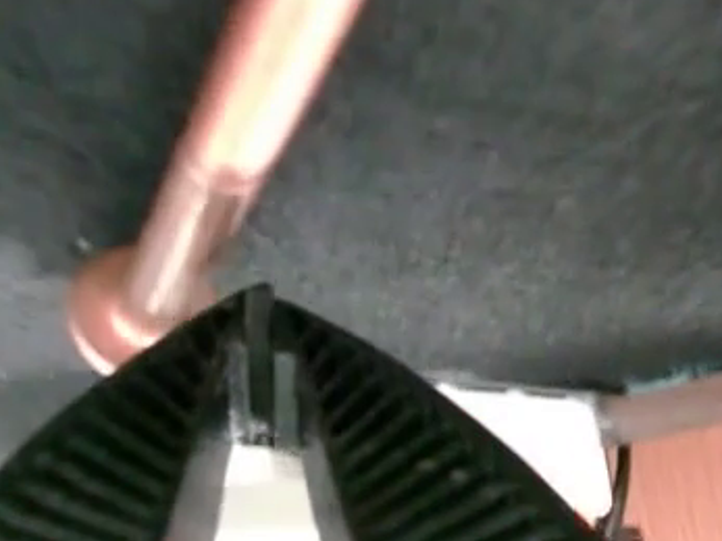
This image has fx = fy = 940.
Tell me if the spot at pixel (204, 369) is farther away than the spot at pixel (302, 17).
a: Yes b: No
a
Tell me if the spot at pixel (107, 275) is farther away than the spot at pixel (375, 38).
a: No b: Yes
b
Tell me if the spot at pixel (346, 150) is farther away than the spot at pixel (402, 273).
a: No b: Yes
a
